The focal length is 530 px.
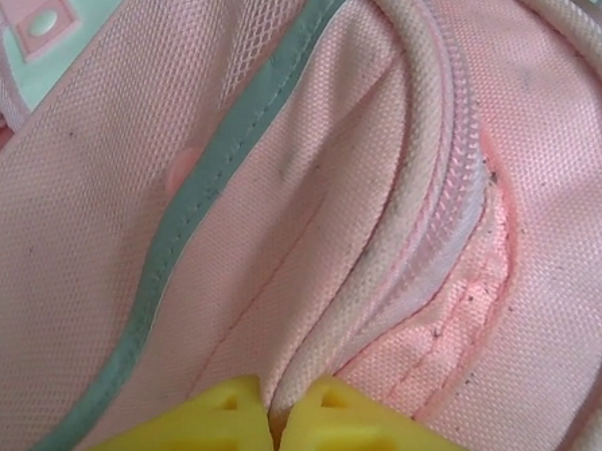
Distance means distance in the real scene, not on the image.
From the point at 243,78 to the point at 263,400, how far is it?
6.3cm

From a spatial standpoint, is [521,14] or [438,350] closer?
[438,350]

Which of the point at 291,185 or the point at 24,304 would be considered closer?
the point at 291,185

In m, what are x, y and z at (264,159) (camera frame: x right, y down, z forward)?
(-0.007, -0.013, 0.102)

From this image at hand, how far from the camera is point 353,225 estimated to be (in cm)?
8.7

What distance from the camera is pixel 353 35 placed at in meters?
0.097

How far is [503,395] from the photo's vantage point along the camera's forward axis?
9.5 centimetres

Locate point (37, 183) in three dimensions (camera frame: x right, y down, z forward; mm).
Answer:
(-64, -10, 126)

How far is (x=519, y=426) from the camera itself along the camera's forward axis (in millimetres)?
95

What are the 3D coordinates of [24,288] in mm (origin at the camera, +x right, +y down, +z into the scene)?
(-66, 15, 124)

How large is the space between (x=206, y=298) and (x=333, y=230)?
0.031 m

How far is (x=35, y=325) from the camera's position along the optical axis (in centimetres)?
12.2

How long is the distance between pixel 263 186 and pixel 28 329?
0.225 ft

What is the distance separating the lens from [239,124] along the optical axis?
0.346ft

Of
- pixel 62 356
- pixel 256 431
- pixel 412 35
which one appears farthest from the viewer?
pixel 62 356

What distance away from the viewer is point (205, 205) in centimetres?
10.7

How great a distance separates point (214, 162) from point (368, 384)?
2.02 inches

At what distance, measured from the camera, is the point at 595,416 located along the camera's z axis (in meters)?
0.096

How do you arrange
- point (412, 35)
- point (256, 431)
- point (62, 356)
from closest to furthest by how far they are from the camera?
point (256, 431)
point (412, 35)
point (62, 356)

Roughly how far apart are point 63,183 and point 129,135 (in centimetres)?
2.1

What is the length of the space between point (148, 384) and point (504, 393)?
0.068 metres

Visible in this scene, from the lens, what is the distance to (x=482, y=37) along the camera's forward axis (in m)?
0.114
